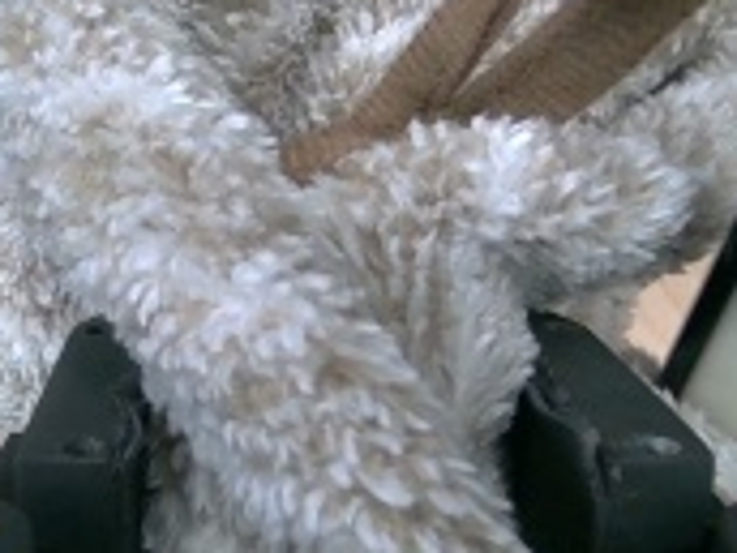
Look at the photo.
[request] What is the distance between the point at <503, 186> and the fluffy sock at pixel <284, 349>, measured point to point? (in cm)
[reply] 2.9 cm
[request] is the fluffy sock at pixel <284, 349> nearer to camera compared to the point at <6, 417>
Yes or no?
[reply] yes
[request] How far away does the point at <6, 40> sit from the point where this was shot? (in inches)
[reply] 3.6 in
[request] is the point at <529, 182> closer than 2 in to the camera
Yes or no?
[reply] no
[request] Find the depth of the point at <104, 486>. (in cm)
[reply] 6.9 cm
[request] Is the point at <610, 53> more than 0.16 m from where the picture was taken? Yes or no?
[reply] no
